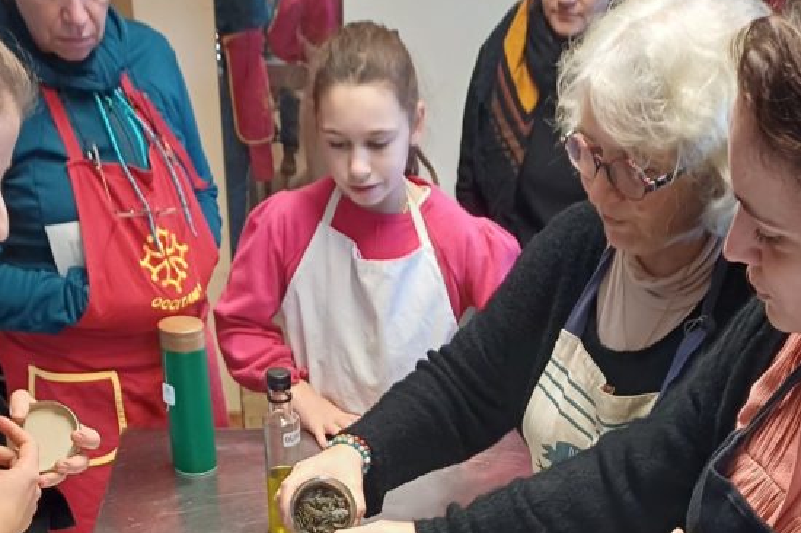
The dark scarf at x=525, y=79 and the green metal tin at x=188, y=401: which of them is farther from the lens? the dark scarf
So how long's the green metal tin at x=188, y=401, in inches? 7.9 inches
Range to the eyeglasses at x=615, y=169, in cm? 158.3 centimetres
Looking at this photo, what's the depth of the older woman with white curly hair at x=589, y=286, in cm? 174.8 centimetres
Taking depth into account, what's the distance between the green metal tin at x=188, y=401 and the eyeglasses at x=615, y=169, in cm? 62.2 centimetres
